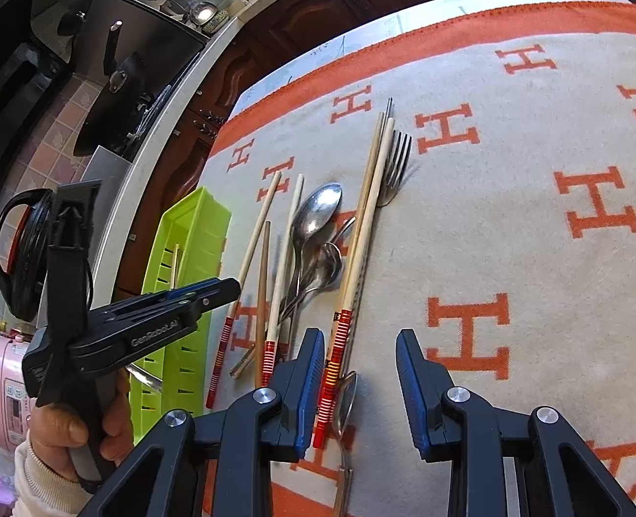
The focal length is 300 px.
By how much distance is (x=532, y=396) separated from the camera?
106 mm

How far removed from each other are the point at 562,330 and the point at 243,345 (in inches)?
9.20

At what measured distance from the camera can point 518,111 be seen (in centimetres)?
15.8

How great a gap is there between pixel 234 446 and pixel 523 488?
0.250ft

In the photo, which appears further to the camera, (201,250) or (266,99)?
(266,99)

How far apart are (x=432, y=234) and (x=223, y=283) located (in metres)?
0.16

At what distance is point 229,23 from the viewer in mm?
676

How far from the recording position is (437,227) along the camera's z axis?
0.565 ft

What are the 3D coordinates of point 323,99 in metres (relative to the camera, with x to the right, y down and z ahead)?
(0.001, -0.182, 0.308)

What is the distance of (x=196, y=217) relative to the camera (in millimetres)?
291

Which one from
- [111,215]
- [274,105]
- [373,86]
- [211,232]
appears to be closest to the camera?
[373,86]

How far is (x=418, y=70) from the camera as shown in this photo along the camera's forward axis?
0.23 meters

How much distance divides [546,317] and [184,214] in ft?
1.27

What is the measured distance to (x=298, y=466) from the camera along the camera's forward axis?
0.17 metres

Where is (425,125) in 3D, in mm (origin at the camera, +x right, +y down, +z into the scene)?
(80, -104, 205)

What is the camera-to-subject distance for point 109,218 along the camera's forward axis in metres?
0.46

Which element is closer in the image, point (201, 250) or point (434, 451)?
point (434, 451)

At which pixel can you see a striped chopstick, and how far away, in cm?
(339, 346), 17.4 cm
